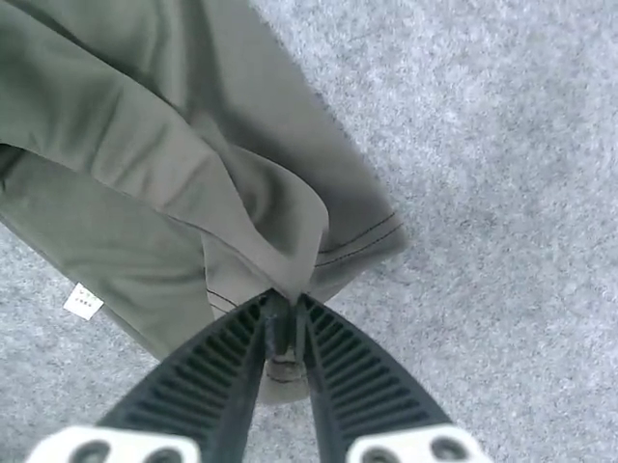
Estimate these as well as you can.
depth of the label seen at (82,300): 226 mm.
range to the olive shirt seen at (126,174): 191 mm.
distance between the point at (521,320) and the olive shirt seen at (126,174): 247 mm.
closest to lens, the point at (564,275) or the point at (38,314): The point at (38,314).
